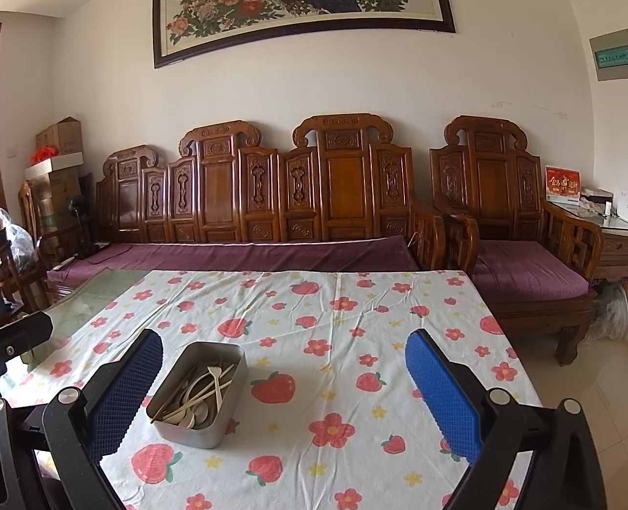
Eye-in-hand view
depth of the point at [115, 122] relative to the tin at pixel [188, 435], how much more
(Unit: metres) 1.258 m
The point at [191, 268] is how far from the tin at pixel [188, 435], in metres? 1.032 m
Kindly provide the distance between the point at [71, 336] and the point at [485, 397]. (Unit: metres) 0.902 m
Which is nearer to the camera, would you say: the point at [434, 151] or the point at [485, 397]? The point at [485, 397]
Which sits further from the lens, the point at [261, 464] or the point at [191, 268]? The point at [191, 268]
How much depth separates the point at [213, 444] from the point at [71, 336], in metres? 0.237 m
Give an estimate of the distance between the point at [213, 444] and the point at [434, 151]. (Unit: metres) 1.521 m
